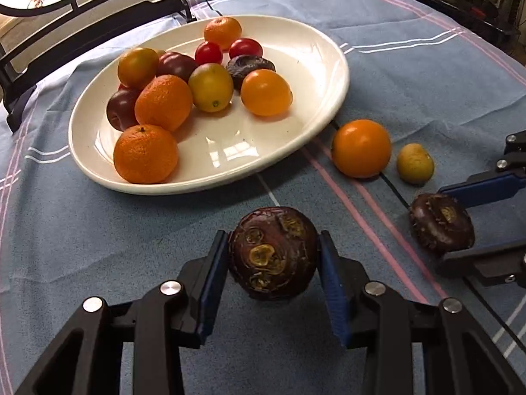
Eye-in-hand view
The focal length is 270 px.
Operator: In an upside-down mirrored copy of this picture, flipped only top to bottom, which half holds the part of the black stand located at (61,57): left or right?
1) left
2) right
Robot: 1) left
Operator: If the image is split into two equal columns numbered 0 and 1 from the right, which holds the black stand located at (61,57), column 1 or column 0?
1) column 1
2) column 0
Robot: 1) column 1
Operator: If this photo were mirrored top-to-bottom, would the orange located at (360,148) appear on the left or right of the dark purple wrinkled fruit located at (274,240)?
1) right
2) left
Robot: 1) right
